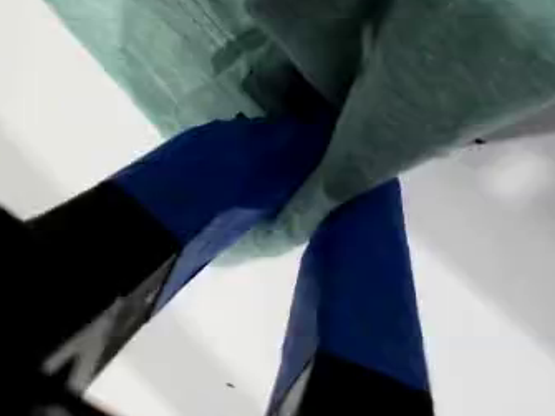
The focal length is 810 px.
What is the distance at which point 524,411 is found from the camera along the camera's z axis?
17.3cm

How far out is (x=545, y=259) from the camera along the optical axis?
0.144 metres

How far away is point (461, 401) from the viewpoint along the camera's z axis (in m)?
0.181

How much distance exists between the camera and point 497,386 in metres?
0.172

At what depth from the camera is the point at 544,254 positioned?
5.65 inches

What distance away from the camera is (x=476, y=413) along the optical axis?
0.181 metres

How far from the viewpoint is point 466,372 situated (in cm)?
17.4
